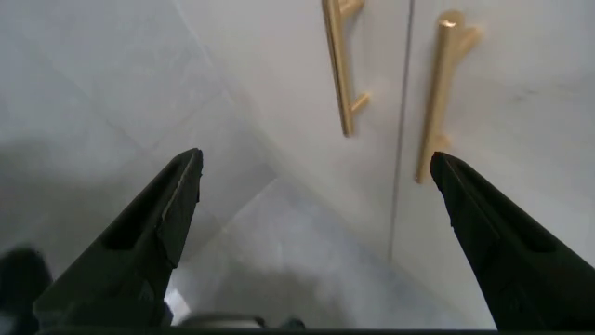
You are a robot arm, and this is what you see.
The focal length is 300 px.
What distance is there between pixel <563, 141> and pixel <519, 193>?
1) 9cm
2) 6cm
3) 13cm
-> 2) 6cm
How far is it from pixel <138, 161> over to pixel <104, 33>?
1) 14cm
2) 24cm
-> 2) 24cm
Which is closer to where the photo was taken from, pixel <104, 33> or pixel <273, 208>?
1) pixel <273, 208>
2) pixel <104, 33>
-> 2) pixel <104, 33>
Which is farther from the spot the photo was taken from, pixel <519, 193> or pixel <77, 123>?
1) pixel <519, 193>
2) pixel <77, 123>
-> 2) pixel <77, 123>
Pixel <138, 161> vs pixel <563, 141>: how much deeper into the scene is the first?
1) 21cm
2) 46cm
3) 10cm
-> 2) 46cm
What's the camera depth reading for pixel <109, 170>?
1) 57cm
2) 168cm
3) 98cm
4) 289cm
-> 1) 57cm
